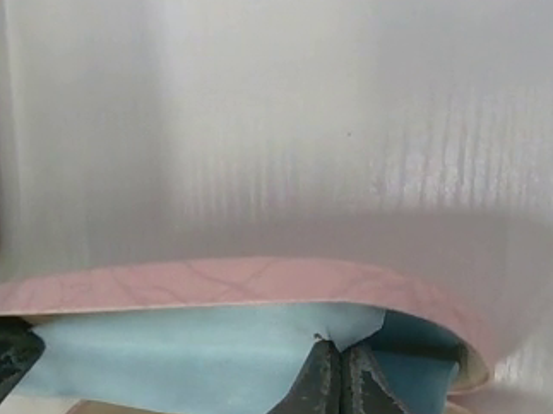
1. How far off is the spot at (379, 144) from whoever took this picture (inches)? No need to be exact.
About 7 inches
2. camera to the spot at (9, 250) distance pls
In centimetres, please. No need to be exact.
About 27 centimetres
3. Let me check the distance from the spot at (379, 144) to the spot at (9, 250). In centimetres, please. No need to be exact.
About 16 centimetres
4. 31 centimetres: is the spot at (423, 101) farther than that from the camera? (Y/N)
N
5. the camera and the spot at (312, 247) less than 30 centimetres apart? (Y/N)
Y
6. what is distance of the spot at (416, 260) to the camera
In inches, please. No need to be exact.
About 7 inches
